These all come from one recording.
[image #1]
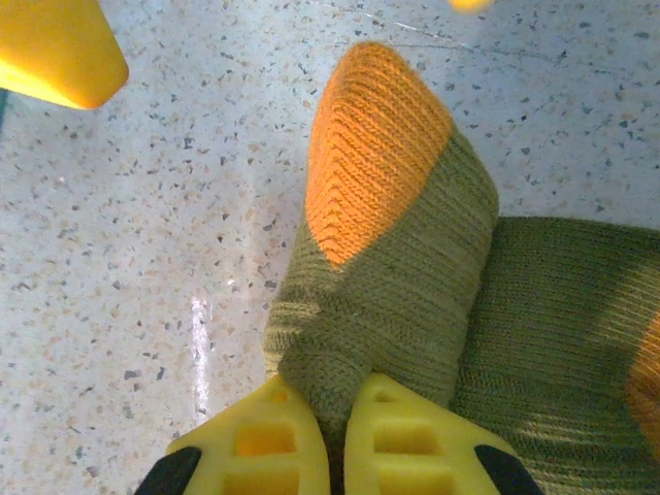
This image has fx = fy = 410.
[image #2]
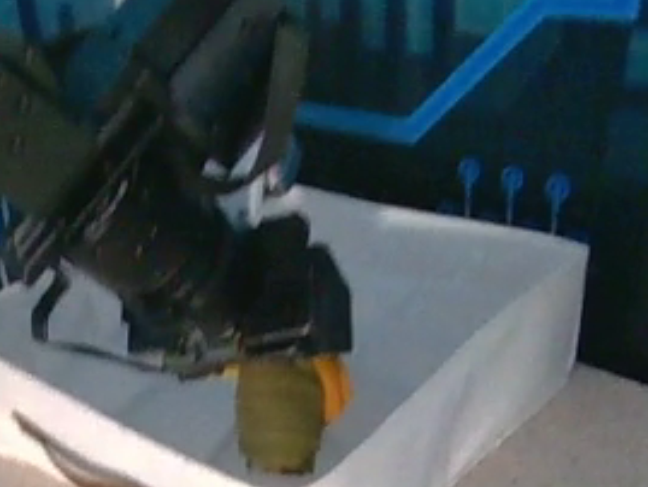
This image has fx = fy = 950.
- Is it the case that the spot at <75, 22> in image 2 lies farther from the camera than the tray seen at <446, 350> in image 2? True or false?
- True.
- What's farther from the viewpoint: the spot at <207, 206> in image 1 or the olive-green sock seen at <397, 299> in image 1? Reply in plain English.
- My answer is the spot at <207, 206> in image 1.
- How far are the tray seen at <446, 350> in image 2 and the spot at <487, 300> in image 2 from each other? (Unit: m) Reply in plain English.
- They're about 0.066 meters apart.
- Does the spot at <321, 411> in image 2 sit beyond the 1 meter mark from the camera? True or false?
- False.
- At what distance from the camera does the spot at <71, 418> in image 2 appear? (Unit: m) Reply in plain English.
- About 0.557 meters.
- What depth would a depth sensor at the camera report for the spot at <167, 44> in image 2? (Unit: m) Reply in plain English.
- That's 0.345 meters.
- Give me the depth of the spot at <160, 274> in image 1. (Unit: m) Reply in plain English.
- 0.140 meters.
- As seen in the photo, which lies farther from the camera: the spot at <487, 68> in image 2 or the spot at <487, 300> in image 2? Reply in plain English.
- That's the spot at <487, 68> in image 2.
